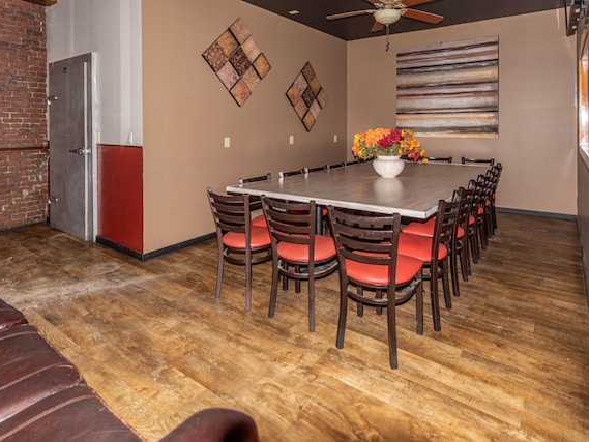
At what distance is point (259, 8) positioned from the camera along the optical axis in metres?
5.07

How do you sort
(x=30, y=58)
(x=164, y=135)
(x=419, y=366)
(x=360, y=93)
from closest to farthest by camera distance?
(x=419, y=366) < (x=164, y=135) < (x=30, y=58) < (x=360, y=93)

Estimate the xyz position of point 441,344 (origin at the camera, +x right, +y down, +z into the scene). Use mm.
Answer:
(849, 711, 2377)

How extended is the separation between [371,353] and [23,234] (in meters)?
4.52

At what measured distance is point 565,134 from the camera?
5.46 m

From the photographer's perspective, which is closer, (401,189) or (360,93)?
(401,189)

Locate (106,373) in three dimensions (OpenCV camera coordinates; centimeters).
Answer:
(-95, 77, 212)

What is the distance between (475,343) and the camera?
2383 millimetres

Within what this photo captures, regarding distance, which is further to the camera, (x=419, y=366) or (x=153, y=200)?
(x=153, y=200)

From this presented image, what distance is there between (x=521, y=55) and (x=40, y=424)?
6.55 meters

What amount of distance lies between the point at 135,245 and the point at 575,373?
3.67 m

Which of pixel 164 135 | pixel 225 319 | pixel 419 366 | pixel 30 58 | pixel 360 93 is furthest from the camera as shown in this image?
pixel 360 93

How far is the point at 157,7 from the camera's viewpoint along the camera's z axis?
3.91 meters

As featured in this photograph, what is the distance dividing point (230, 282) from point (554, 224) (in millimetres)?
4370

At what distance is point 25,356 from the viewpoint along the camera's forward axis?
1.39 meters

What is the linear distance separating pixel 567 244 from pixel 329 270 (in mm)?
3240

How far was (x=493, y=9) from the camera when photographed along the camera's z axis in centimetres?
533

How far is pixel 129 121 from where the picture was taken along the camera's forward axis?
4059mm

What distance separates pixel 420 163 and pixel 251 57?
2.57 meters

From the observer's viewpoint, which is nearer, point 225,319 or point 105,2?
point 225,319

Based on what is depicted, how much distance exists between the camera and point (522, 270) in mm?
3603

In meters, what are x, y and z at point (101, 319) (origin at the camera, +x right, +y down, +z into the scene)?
(-1.26, 0.64, 2.74)

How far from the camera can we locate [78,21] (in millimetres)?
4550
